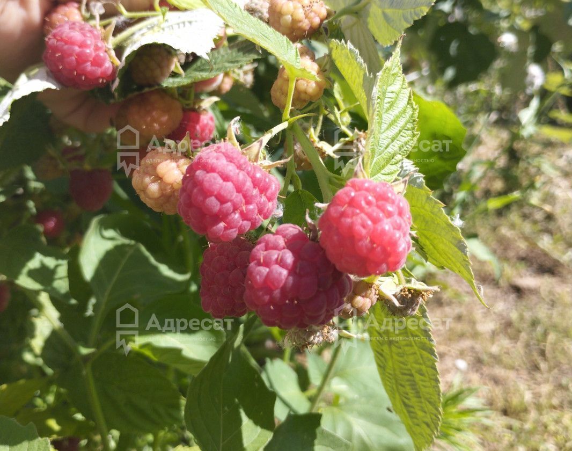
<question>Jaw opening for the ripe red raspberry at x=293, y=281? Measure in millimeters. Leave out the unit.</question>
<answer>22</answer>
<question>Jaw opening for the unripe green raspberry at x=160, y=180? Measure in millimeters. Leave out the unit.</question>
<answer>14</answer>
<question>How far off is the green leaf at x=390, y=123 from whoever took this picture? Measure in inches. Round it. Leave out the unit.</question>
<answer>7</answer>
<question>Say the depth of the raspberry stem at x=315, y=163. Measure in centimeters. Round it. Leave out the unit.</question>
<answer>18</answer>
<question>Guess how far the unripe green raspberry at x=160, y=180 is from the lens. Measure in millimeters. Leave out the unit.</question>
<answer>178</answer>
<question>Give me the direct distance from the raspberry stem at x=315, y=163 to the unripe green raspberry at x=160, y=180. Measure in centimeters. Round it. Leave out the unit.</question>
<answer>4</answer>
